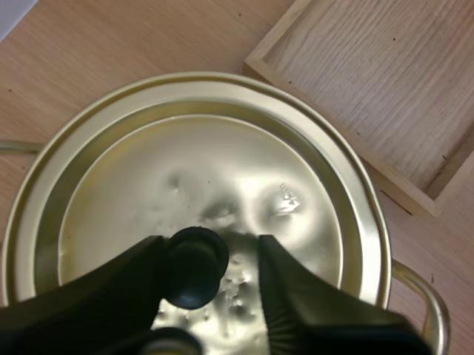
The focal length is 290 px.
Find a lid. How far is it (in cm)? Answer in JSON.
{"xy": [223, 163], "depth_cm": 13.4}
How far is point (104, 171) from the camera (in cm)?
13.3
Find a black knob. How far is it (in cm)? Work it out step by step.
Position in the image: (194, 255)
Edges: (182, 307), (205, 228)
Size in the image = sqrt((205 - 182)^2 + (307 - 228)^2) = 82 px
Physical size ≈ 3.3 cm
Distance = focal length * physical size / size in the image = 290 * 3.3 / 82 = 11.7 cm
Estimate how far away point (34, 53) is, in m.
0.20
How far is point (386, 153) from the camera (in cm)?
20.1
